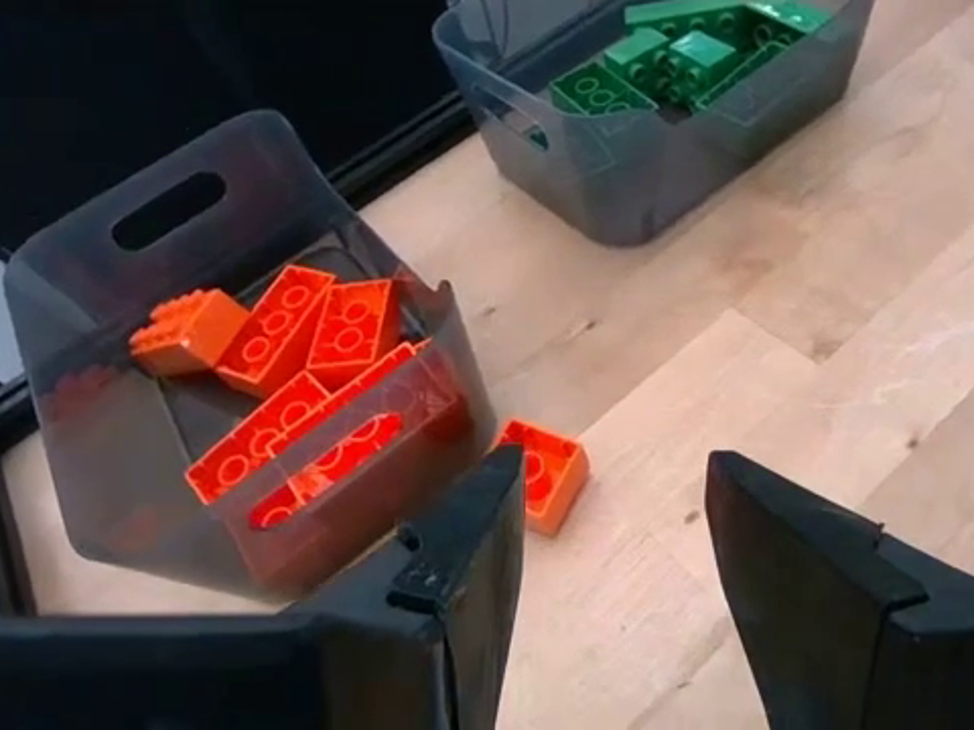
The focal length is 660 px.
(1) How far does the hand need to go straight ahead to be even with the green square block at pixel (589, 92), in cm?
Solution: Roughly 27.8 centimetres.
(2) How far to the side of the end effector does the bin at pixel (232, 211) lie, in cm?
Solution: Left by 17.3 centimetres.
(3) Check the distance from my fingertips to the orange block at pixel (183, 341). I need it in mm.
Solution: Roughly 249 millimetres.
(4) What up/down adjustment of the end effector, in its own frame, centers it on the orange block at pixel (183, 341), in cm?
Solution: Down by 3.0 centimetres.
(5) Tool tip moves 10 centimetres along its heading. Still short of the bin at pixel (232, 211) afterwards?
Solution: Yes.
